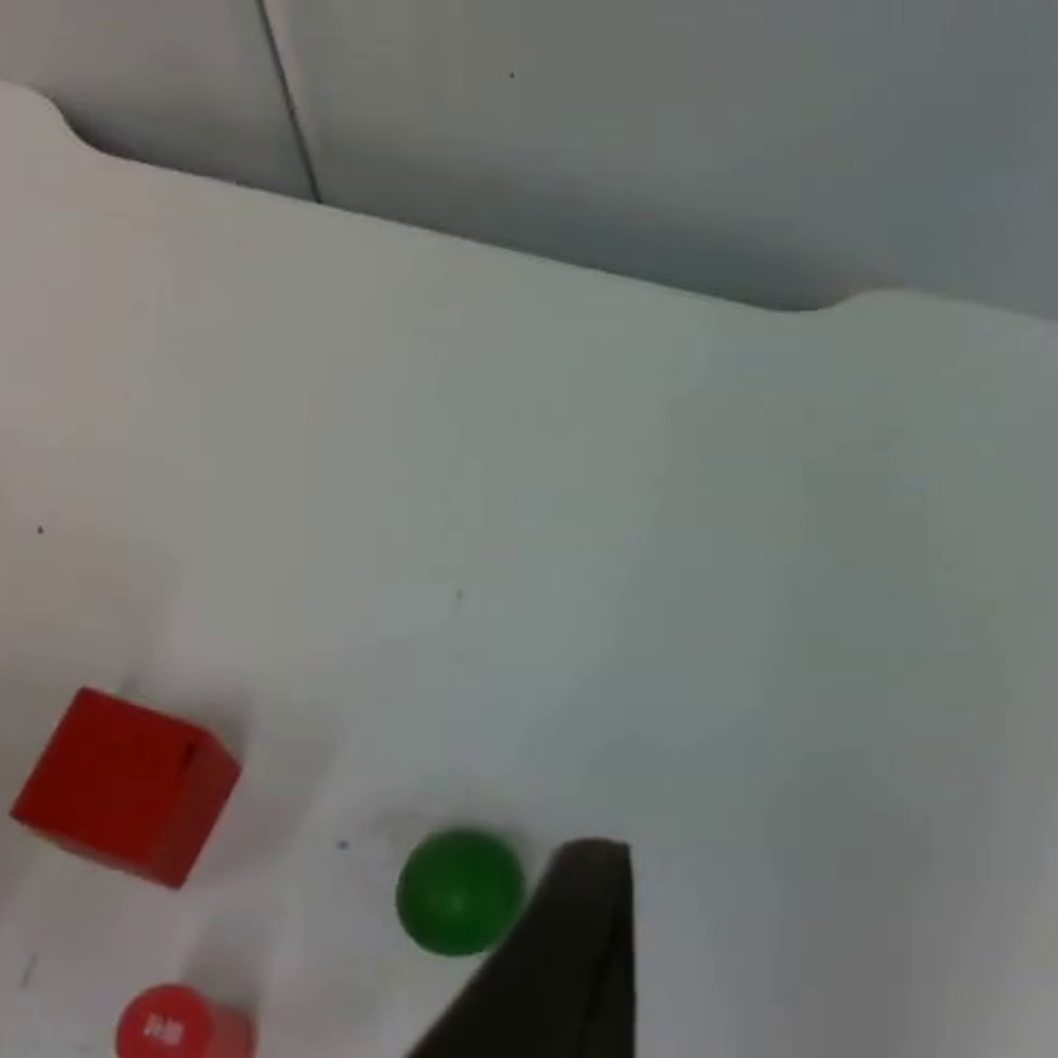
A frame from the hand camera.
Query: Turned a quarter turn clockwise, would the green ball sit above the red block located at 128,787 in the picture?
[a] no
[b] yes
Result: a
Query: Of the red block located at 128,787 or the green ball, which one would someone be wrong to call the one on the right in this photo?
[a] the green ball
[b] the red block
Result: b
